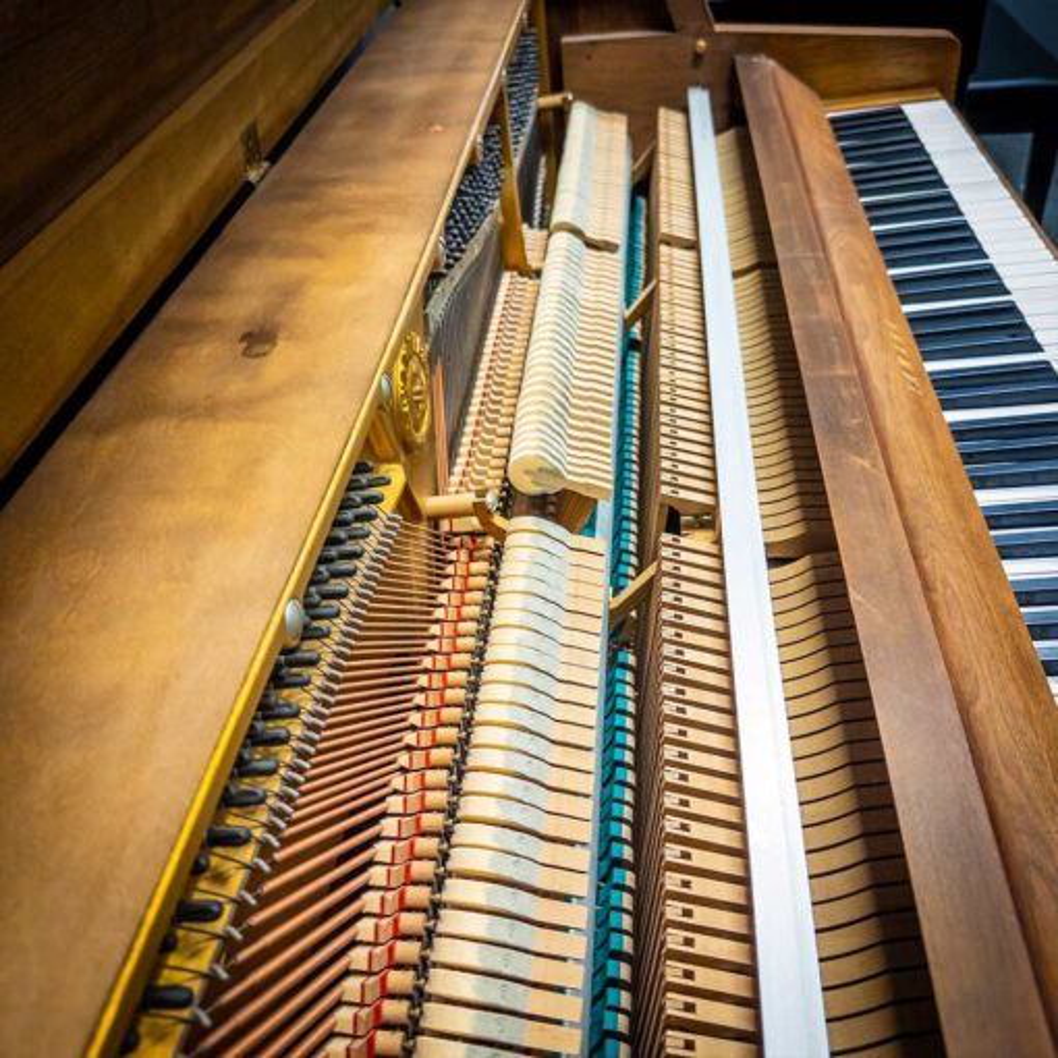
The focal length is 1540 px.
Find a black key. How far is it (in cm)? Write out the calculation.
Position in the image: (969, 318)
Edge pixels: (907, 320), (1023, 318)
Apparent size = √((1023 − 907)² + (320 − 318)²) = 116 px
Actual size ≈ 9.5 cm
Distance = focal length × actual size ÷ apparent size = 1540 × 9.5 ÷ 116 = 126.1 cm
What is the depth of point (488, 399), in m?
1.199
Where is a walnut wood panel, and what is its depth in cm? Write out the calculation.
Position in the image: (708, 65)
Edge pixels: (563, 73), (957, 57)
Apparent size = √((957 − 563)² + (73 − 57)²) = 394 px
Actual size ≈ 40.1 cm
Distance = focal length × actual size ÷ apparent size = 1540 × 40.1 ÷ 394 = 156.7 cm
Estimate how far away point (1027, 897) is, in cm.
83.3
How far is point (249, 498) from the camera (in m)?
0.890
